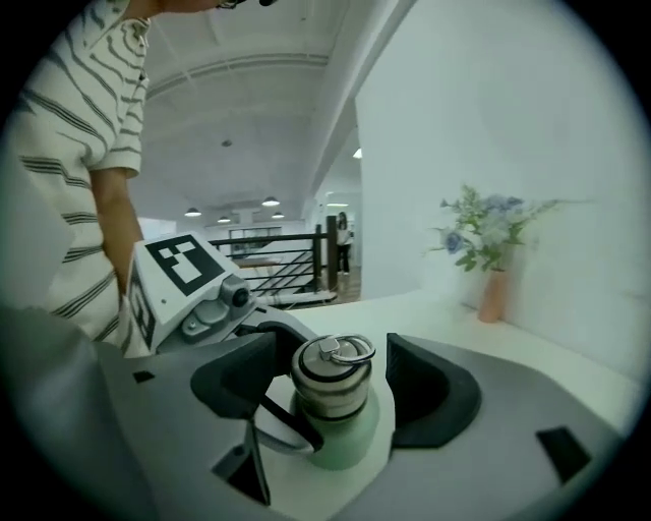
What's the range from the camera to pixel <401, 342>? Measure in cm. The depth is 6.9 cm.
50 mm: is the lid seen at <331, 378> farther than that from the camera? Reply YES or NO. YES
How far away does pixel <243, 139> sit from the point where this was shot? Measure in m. It's 2.607 m away.
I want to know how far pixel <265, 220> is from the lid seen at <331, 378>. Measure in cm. Somewhere around 533.3 cm.
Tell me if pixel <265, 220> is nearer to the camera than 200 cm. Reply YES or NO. NO
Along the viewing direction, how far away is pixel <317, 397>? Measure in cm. About 6.9 cm.
